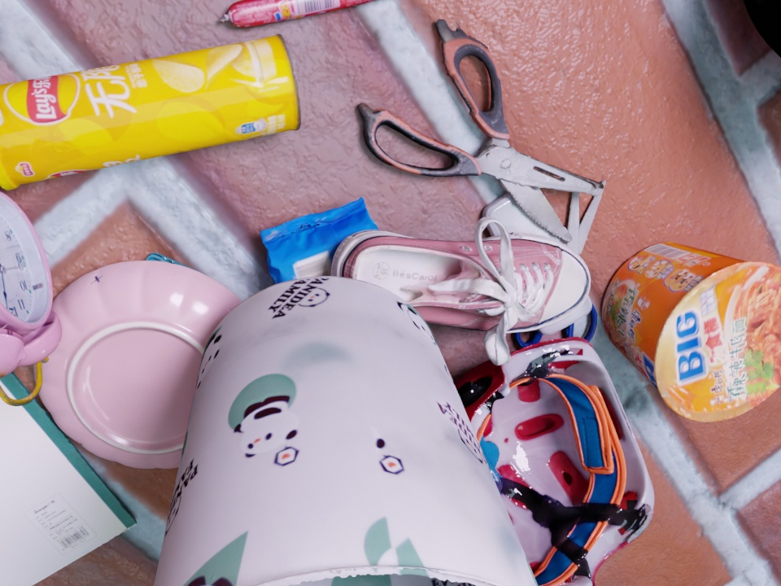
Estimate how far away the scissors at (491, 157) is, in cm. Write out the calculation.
Opposite edges: (437, 29), (604, 186)
True span across the view ≈ 18.9 cm
Apparent span = √((604 - 437)² + (186 - 29)²) = 229 px
Focal length ≈ 750 px
Depth = focal length · true span / apparent span = 750 · 18.9 / 229 = 61.9 cm
